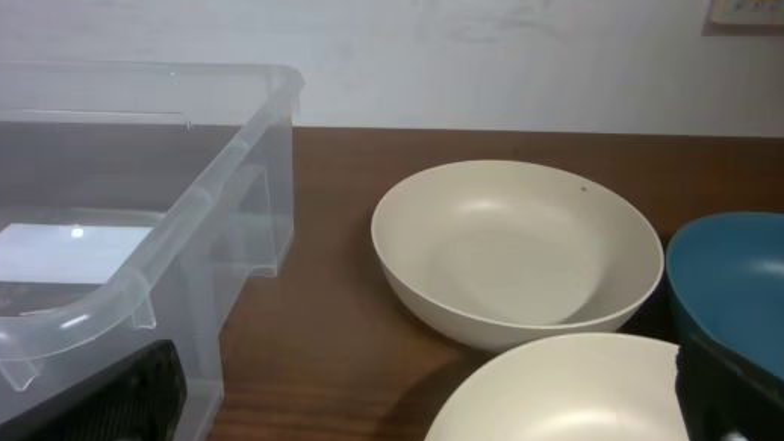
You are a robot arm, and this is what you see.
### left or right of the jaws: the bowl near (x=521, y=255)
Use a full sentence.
For alignment with the bowl near (x=521, y=255), the direction of travel is right.

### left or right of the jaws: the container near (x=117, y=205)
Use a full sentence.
For alignment with the container near (x=117, y=205), the direction of travel is left.

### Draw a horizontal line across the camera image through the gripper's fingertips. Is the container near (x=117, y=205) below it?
No.

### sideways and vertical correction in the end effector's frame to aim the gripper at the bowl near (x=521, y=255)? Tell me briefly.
You'd move 8.2 centimeters to the right and 14.6 centimeters down.

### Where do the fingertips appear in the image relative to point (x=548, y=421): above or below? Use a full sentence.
In the image, the fingertips are above point (x=548, y=421).

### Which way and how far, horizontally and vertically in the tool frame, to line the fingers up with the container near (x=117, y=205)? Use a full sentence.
Move the gripper 27.1 centimeters to the left and 12.6 centimeters down.

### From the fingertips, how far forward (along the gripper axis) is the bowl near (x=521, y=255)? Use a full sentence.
The approach-axis offset between the TCP and the bowl near (x=521, y=255) is 26.9 centimeters.

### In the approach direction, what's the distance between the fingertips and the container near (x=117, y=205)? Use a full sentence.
The container near (x=117, y=205) lies ahead of the gripper tips, along the gripper axis, by 31.6 centimeters.

